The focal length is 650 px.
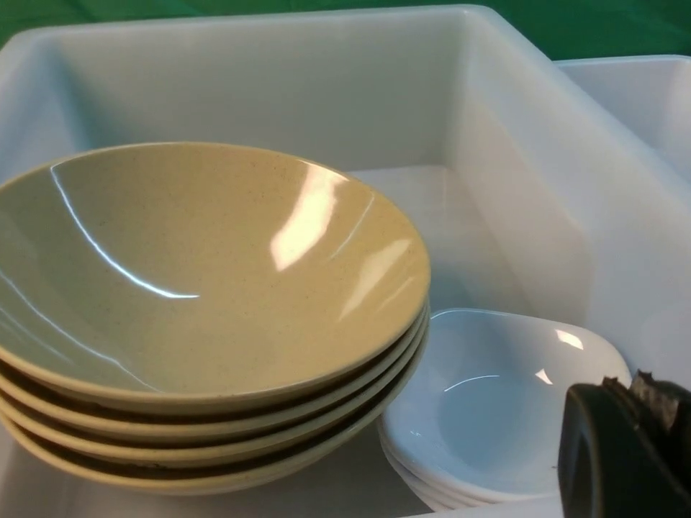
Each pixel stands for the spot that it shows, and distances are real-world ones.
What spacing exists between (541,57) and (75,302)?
1.193ft

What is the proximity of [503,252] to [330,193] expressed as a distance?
20.5 cm

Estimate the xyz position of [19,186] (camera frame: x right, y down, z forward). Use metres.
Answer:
(-0.168, -0.037, 0.346)

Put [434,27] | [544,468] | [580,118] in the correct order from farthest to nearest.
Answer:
[434,27], [580,118], [544,468]

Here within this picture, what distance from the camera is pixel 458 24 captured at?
57.7cm

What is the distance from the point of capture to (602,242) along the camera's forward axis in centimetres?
38.3

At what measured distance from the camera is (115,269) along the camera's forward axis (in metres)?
0.38

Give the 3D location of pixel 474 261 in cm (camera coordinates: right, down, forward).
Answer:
(10.6, 0.2, 53.0)

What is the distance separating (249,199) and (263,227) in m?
0.02

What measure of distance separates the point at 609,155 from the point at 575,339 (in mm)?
109

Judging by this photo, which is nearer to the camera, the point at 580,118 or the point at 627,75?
the point at 580,118

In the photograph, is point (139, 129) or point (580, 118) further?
point (139, 129)

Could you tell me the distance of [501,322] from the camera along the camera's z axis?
0.39 metres

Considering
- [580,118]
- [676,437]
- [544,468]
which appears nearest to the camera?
[676,437]

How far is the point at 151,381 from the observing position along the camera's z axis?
34.7cm

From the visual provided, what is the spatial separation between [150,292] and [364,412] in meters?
0.17

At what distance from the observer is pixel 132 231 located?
38.9 cm

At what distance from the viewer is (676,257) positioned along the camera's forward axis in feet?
1.04

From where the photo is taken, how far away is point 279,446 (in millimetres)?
258

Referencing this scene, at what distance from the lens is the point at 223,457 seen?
25.0 cm

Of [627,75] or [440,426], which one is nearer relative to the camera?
[440,426]

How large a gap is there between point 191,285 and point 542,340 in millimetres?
213

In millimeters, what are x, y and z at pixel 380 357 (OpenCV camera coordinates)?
(15, 42, 275)
